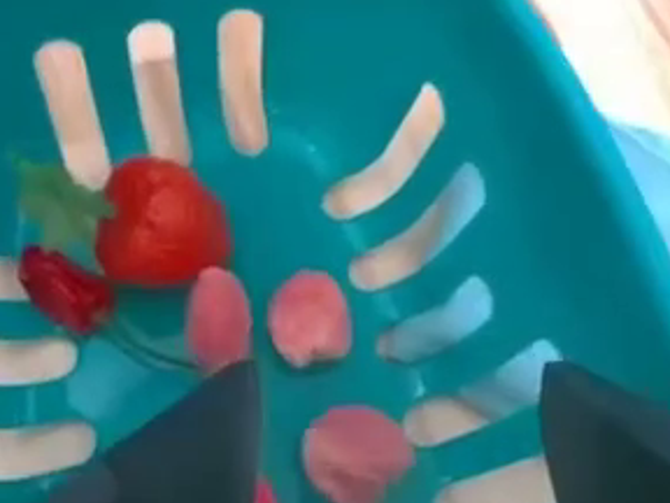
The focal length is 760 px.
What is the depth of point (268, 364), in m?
0.23
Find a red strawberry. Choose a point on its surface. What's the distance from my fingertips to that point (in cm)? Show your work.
Where the fingertips would meet: pixel (414, 385), depth ≈ 10.9 cm
Red strawberry: pixel (70, 294), depth ≈ 21.7 cm
Ahead = object depth - fingertip depth = 21.7 - 10.9 = 10.8 cm
Right of the fingertips ≈ -8.8 cm
Down from the fingertips ≈ -0.7 cm
Total distance = sqrt(ahead^2 + right^2 + down^2) = sqrt(10.8^2 + (-8.8)^2 + (-0.7)^2) = 13.9 cm
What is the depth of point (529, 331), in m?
0.20
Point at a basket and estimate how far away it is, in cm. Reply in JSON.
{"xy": [271, 17], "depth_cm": 22.4}
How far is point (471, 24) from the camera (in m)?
0.19
